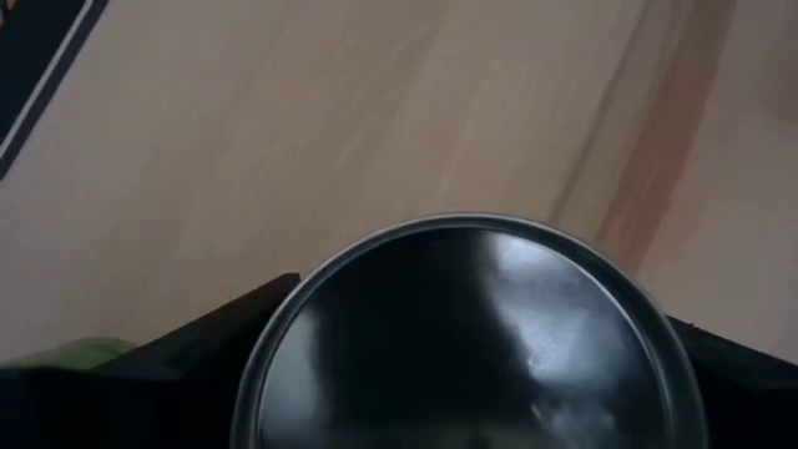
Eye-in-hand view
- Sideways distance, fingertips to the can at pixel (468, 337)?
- 0.002m to the right
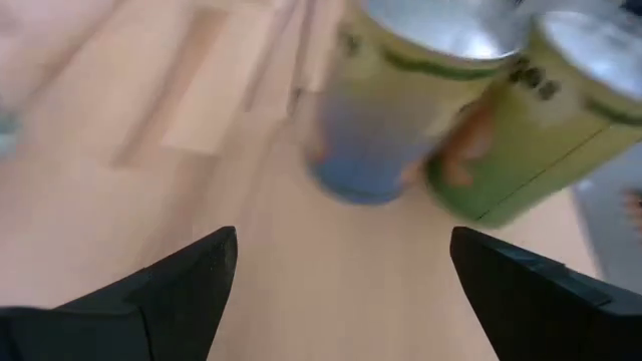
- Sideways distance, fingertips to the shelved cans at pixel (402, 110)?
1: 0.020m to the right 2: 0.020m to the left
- 1
